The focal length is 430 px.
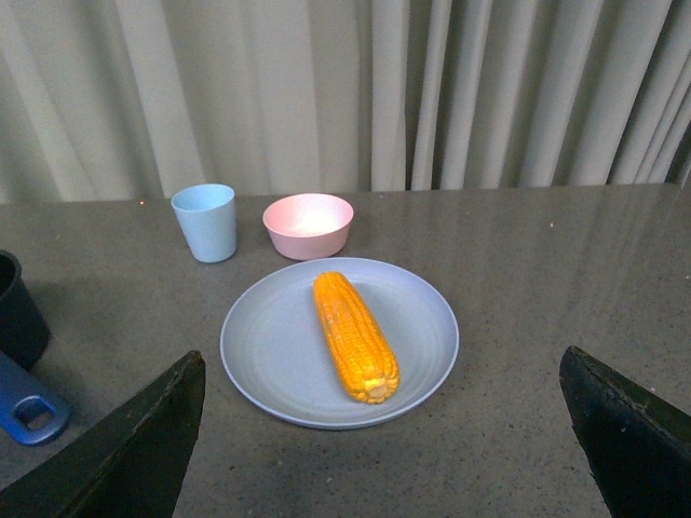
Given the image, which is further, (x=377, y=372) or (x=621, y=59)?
(x=621, y=59)

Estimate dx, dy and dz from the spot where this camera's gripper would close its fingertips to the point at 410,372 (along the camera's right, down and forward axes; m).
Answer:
(0.050, 0.075, 0.286)

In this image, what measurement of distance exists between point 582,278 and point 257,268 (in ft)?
1.303

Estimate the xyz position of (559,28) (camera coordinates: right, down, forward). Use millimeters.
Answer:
(303, -334, 604)

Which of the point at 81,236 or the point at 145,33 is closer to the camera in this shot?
the point at 145,33

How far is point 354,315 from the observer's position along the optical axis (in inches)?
15.40

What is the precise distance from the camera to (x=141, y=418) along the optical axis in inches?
2.94

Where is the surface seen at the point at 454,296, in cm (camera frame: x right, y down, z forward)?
(12.3, 3.6, 48.9)

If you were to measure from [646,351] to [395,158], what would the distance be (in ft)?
1.405

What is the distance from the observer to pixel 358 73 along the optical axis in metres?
0.631

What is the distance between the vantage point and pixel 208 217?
1.676 feet

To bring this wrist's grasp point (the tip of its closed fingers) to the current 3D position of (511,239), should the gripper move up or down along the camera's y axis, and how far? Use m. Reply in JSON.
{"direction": "up", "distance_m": 0.057}

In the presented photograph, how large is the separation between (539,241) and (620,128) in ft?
0.851

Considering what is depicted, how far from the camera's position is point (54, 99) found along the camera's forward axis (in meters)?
0.617

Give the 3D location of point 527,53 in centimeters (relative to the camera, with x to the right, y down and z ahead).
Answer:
(26.2, -30.5, 61.6)

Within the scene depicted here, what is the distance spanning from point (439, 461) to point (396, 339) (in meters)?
0.127

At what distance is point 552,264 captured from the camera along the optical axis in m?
0.538

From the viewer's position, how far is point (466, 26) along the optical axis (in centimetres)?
57.6

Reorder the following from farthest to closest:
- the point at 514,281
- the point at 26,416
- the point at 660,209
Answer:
1. the point at 660,209
2. the point at 514,281
3. the point at 26,416

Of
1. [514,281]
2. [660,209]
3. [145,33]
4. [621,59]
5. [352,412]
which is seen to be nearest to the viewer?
[352,412]

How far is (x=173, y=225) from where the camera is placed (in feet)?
2.103

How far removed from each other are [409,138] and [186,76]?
0.348 meters

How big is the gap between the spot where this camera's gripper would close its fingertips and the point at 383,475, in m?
0.253

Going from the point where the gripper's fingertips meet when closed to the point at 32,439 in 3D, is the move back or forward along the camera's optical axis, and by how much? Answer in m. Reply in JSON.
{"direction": "forward", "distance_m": 0.150}

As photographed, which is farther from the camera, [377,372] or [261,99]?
[261,99]

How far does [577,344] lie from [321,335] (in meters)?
0.253

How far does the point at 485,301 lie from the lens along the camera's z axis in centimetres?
47.9
